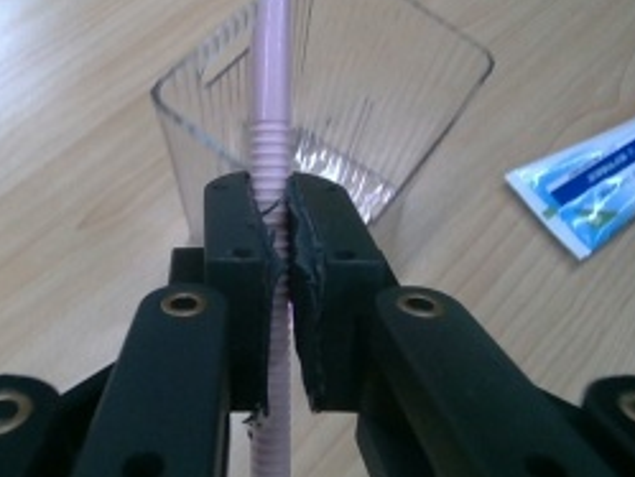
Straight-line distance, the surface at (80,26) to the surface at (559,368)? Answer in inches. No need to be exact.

approx 14 in

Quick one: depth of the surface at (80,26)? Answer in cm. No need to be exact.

It's roughly 35 cm from the lens.

